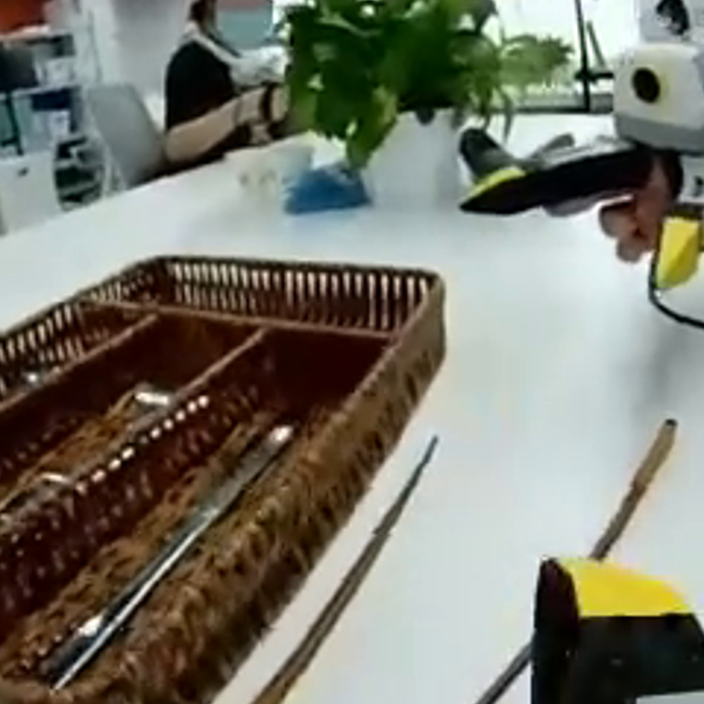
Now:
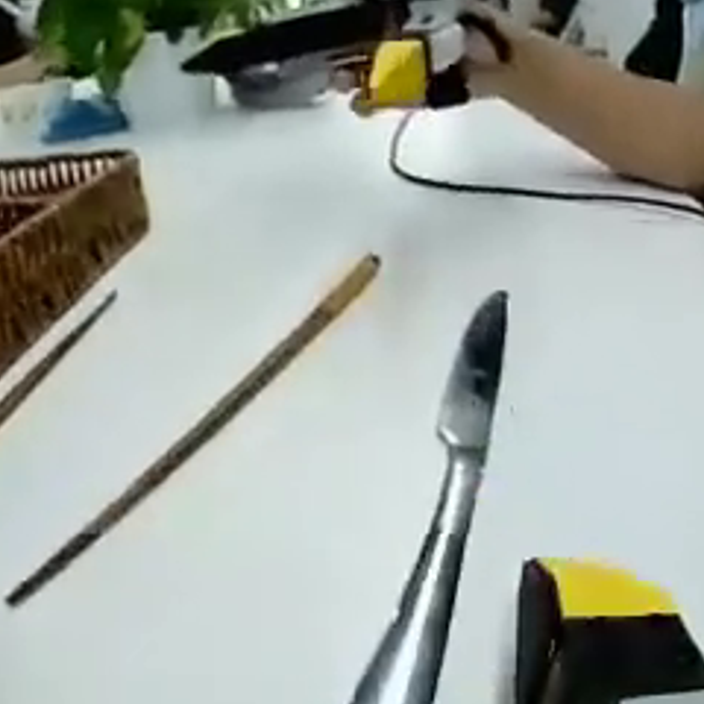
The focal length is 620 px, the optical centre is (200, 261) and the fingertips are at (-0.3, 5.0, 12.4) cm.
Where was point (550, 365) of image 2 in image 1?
out of view
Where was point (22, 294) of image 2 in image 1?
[362, 444]
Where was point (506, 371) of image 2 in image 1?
out of view
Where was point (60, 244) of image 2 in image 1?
[392, 387]
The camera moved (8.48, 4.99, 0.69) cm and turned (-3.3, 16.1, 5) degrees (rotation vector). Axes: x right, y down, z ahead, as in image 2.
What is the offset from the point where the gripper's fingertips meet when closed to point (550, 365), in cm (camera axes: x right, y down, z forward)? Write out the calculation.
Same point in image 1: out of view, so can't triangulate
Estimated depth ≈ 20.3 cm
Right of the camera ≈ 13.0 cm
Down from the camera ≈ 3.9 cm
Offset = (right, down, depth) - fingertips = (13.0, 3.9, 20.3) - (-0.3, 5.0, 12.4) = (13.3, -1.1, 7.9) cm
Is that point where the fingertips would close? no
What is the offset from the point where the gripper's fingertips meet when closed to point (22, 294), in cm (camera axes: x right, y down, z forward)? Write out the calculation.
Same point in image 1: (362, 444)
Lens distortion: too large to triangulate
Estimated depth ≈ 27.4 cm
Right of the camera ≈ -8.2 cm
Down from the camera ≈ 1.5 cm
Offset = (right, down, depth) - fingertips = (-8.2, 1.5, 27.4) - (-0.3, 5.0, 12.4) = (-7.9, -3.5, 15.0) cm
Is that point where the fingertips would close? no
